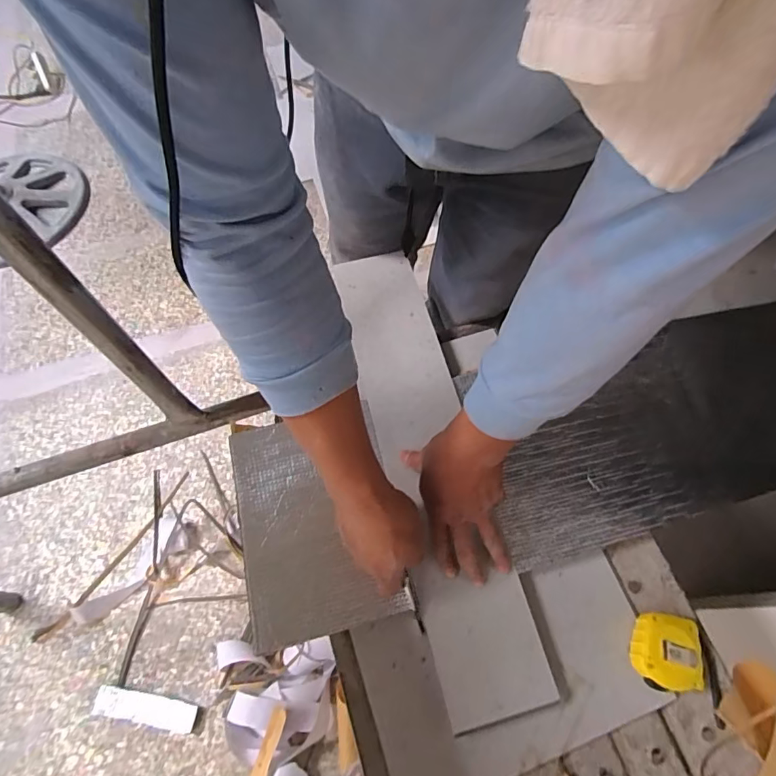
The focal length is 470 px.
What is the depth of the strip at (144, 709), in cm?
91.0
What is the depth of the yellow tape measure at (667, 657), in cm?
50.2
